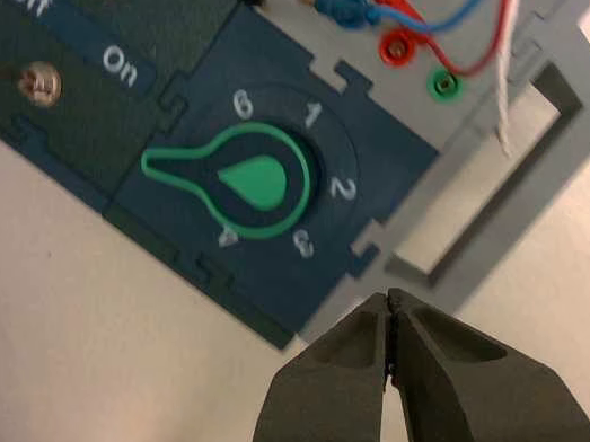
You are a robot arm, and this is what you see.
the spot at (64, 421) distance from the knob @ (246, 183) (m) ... 0.265
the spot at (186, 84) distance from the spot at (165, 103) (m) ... 0.012
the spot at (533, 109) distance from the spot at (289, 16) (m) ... 0.153
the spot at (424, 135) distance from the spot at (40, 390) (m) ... 0.320
